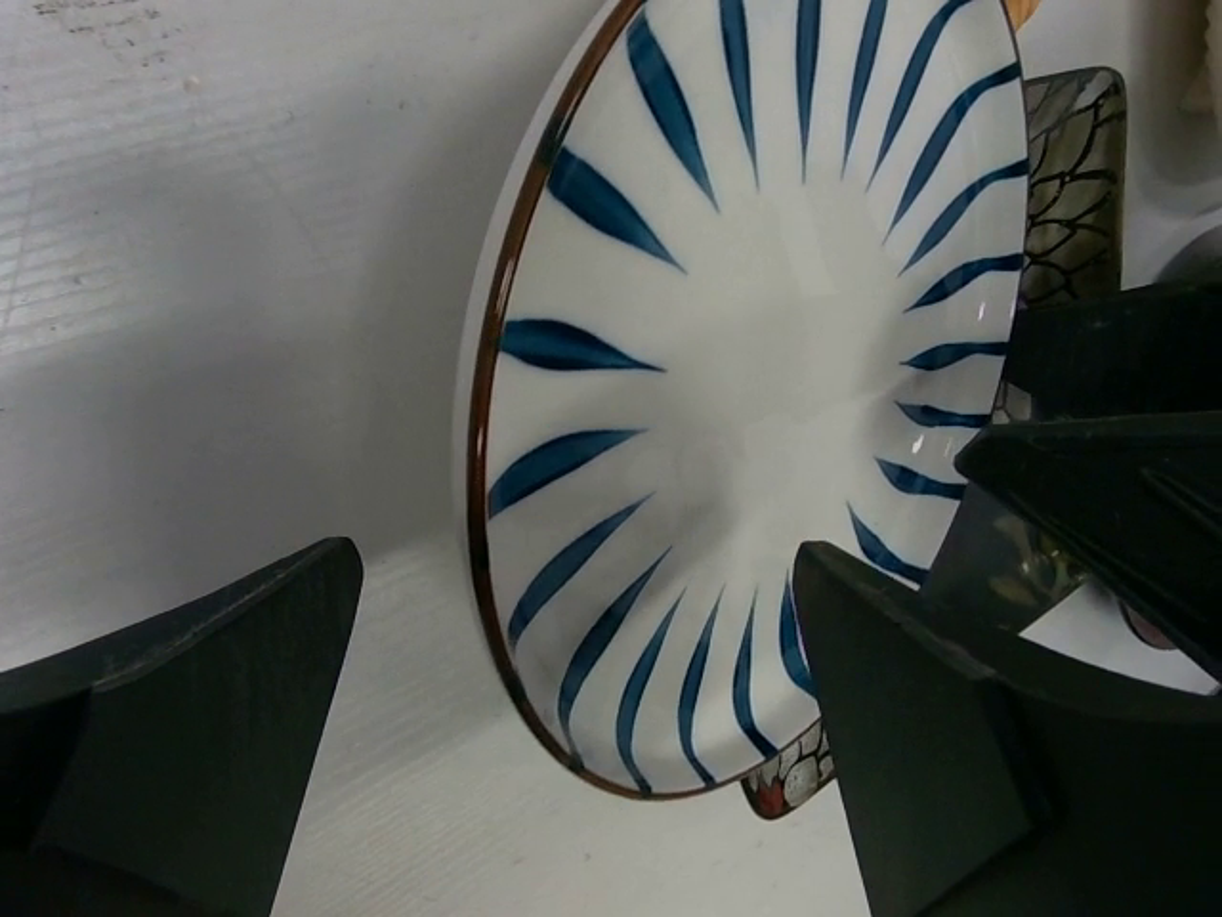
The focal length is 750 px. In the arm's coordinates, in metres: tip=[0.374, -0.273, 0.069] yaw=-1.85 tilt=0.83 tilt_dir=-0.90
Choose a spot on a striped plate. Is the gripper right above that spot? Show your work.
Striped plate: at (749, 277)
Going straight down, the gripper lands at: (489, 503)
Offset right in the picture ≈ 0.059 m
Offset up in the picture ≈ 0.054 m
Picture right, in the arm's axes = (cos(yaw), sin(yaw)) = (cos(-1.85), sin(-1.85)) = (-0.276, -0.961)
Picture up, in the arm's axes = (-sin(yaw), cos(yaw)) = (0.961, -0.276)
Move = offset right × picture right + offset up × picture up = 0.059 × (-0.276, -0.961) + 0.054 × (0.961, -0.276) = (0.036, -0.072) m
Goal = tip + move = (0.374, -0.273) + (0.036, -0.072) = (0.410, -0.345) m
Distance to move = √(0.036² + (-0.072)²) = 0.080 m
Lined up (within 0.02 m)? 0.080 ≥ 0.02, so no
